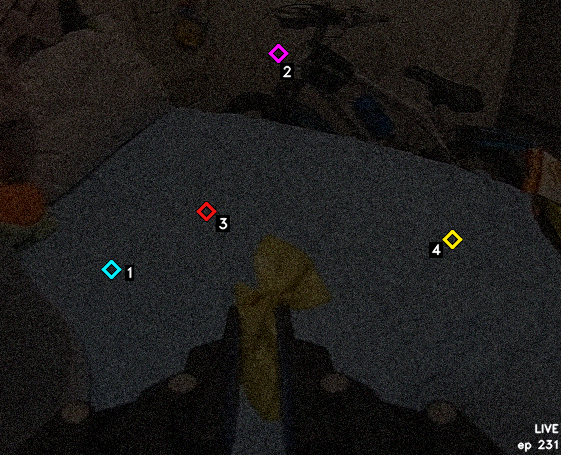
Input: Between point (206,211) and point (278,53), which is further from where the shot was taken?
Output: Point (278,53) is deeper.
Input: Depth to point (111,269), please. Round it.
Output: It's roughly 0.46 m from the lens.
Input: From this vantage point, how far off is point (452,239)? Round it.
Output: Depth: 0.52 m.
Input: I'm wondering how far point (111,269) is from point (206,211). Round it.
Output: About 0.18 m apart.
